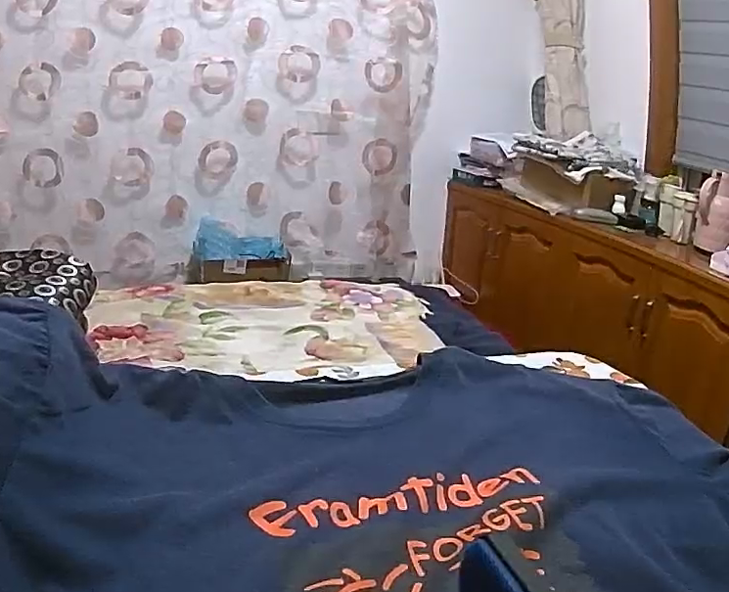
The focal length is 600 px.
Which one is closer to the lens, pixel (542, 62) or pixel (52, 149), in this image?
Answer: Pixel (52, 149).
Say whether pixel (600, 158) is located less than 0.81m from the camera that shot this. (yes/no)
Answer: No.
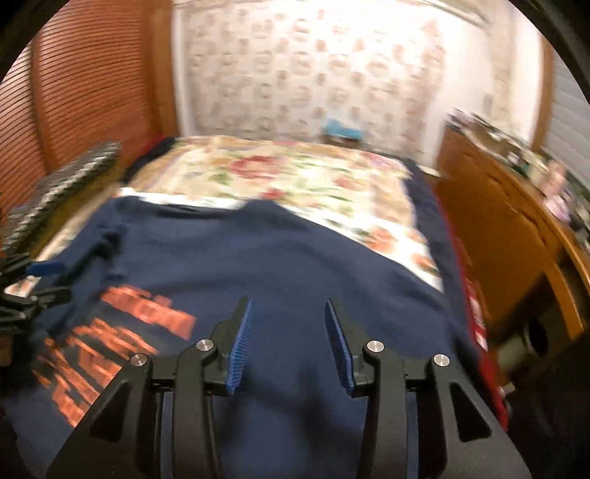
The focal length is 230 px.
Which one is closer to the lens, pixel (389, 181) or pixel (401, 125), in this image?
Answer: Pixel (389, 181).
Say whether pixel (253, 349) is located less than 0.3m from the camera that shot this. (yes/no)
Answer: Yes.
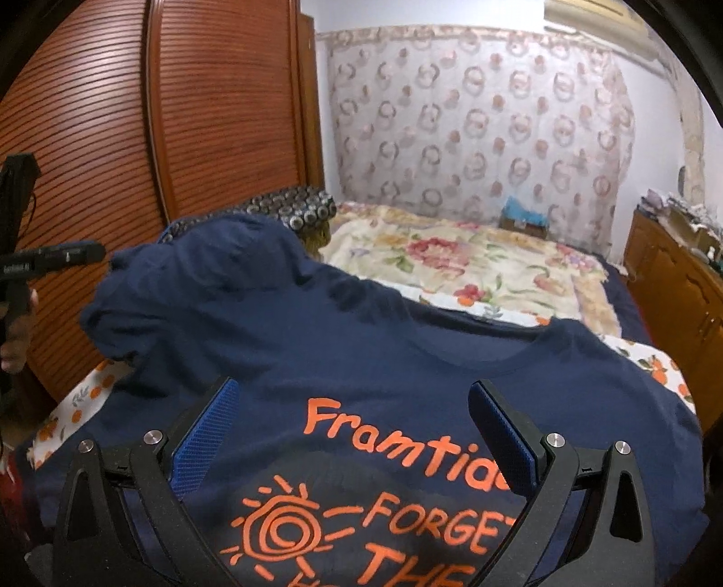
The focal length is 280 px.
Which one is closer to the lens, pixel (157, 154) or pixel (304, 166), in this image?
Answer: Pixel (157, 154).
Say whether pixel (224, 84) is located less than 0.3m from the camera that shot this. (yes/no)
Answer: No.
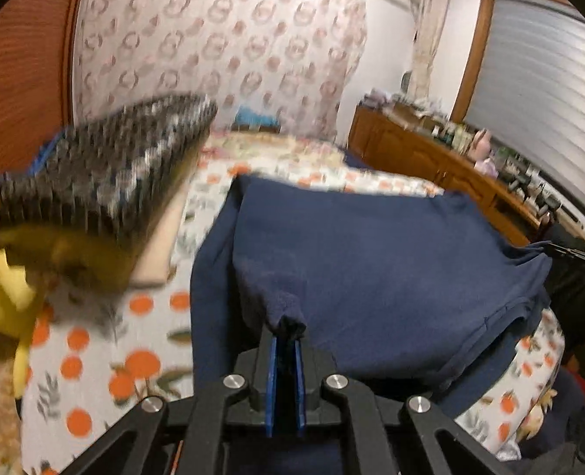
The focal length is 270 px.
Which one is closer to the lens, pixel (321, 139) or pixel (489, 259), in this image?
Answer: Pixel (489, 259).
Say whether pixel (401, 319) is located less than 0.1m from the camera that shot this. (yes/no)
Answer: No.
